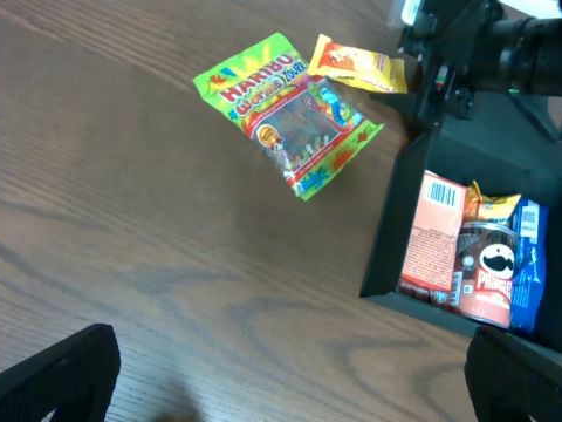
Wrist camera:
The small orange-yellow packet located at column 361, row 68 is approximately 5 cm in width.
The true length of the small orange-yellow packet located at column 361, row 68, not its pixel size, is 12 cm.
In the real scene, the box located at column 491, row 150 and the small orange-yellow packet located at column 361, row 68 are separated by 18 cm, point to point.
